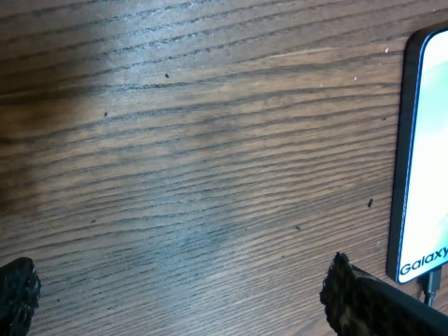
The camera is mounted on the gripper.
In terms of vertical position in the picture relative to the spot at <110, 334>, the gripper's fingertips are further up.
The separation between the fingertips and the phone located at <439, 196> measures 17 cm.
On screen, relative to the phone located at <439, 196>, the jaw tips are lower.
